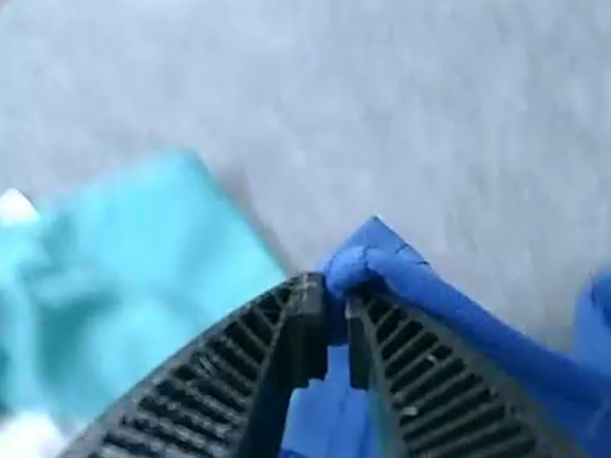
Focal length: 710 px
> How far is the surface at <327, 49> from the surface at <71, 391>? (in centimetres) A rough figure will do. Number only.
20
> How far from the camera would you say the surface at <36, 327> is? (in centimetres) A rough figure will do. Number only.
24
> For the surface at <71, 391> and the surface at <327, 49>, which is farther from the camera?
surface at <327, 49>
